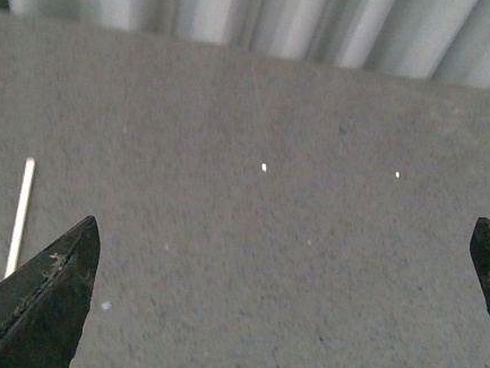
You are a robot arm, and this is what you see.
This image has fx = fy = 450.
Q1. Does the chopstick at (19, 215) sit on the left-hand side of the gripper in this picture?
A1. yes

Q2. Would the chopstick at (19, 215) remain out ahead of the end effector after it moves 100 mm forward?
A2. yes

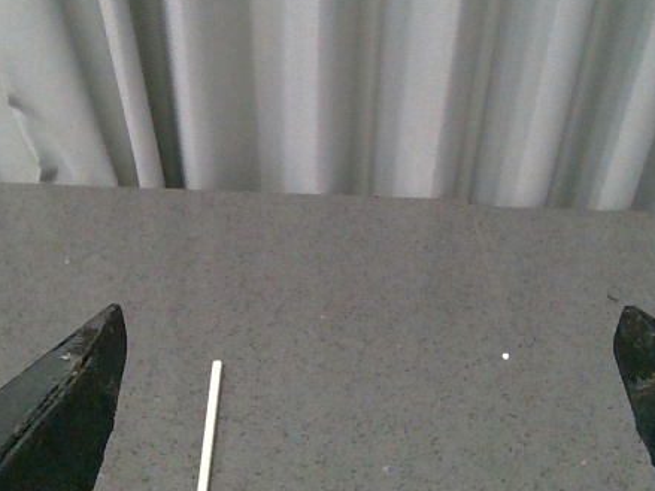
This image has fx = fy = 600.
Q3. Does the chopstick at (206, 449) sit on the left-hand side of the gripper in this picture?
A3. yes

Q4. Would the chopstick at (206, 449) remain out ahead of the end effector after it moves 300 mm forward?
A4. no

